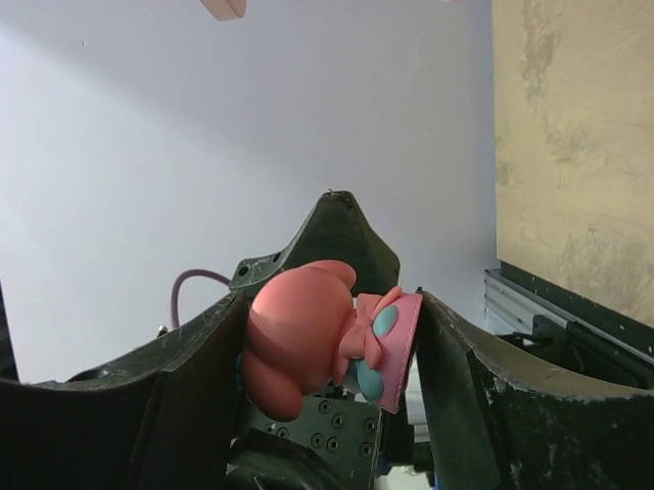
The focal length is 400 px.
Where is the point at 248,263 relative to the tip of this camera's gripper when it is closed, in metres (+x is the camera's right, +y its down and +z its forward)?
(-0.051, -0.010, 0.093)

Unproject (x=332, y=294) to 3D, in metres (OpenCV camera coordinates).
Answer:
(-0.001, 0.014, 0.126)

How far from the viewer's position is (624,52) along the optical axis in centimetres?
37.3

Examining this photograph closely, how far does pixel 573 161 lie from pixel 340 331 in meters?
0.461

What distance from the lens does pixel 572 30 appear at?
446mm

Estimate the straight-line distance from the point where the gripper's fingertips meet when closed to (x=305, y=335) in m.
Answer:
0.033

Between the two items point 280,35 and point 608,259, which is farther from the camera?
point 280,35

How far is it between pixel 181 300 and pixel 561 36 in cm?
73.0

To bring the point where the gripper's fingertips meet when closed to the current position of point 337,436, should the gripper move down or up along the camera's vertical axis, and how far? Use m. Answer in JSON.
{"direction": "down", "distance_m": 0.065}

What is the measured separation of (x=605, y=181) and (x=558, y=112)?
4.76 inches

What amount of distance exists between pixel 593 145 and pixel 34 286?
93.4cm

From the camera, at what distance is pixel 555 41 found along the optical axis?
0.480 metres

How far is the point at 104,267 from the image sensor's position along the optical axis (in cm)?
75.2

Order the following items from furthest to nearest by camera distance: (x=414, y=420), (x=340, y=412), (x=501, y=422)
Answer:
(x=414, y=420) > (x=340, y=412) > (x=501, y=422)

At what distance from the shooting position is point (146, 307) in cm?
76.6

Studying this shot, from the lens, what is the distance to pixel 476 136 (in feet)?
2.314

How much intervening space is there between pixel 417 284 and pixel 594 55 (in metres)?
0.451

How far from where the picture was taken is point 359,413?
182mm

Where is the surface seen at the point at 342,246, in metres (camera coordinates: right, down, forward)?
(0.003, -0.002, 0.173)

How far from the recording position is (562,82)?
0.475 metres

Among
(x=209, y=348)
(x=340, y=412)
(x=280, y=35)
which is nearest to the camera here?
(x=209, y=348)

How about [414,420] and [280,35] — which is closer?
[280,35]

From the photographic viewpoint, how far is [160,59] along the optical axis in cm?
68.5

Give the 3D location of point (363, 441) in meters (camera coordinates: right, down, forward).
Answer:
(0.012, 0.083, 0.174)

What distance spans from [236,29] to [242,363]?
0.705 meters

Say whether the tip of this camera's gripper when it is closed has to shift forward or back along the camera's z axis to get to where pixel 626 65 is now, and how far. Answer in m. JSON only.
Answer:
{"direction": "forward", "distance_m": 0.223}

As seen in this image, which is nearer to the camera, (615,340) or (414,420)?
(615,340)
